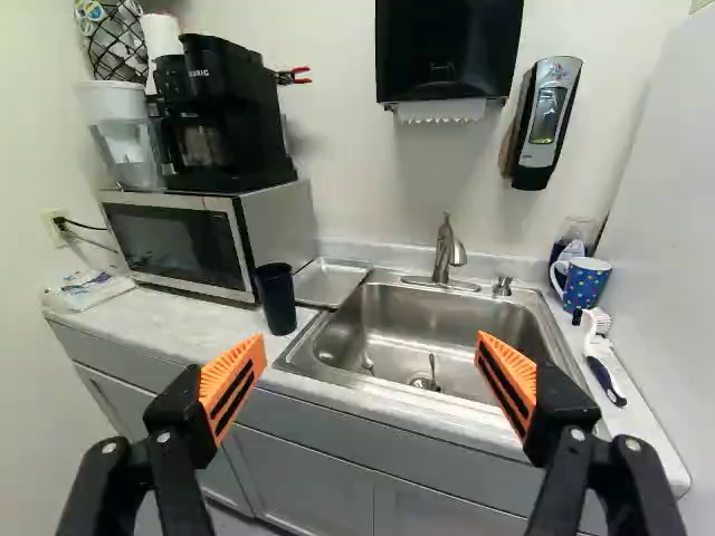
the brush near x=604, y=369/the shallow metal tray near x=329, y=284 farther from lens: shallow metal tray
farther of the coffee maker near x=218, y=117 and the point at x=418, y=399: coffee maker near x=218, y=117
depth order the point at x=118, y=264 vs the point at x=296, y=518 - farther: point at x=118, y=264
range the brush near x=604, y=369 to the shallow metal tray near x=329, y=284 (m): 0.712
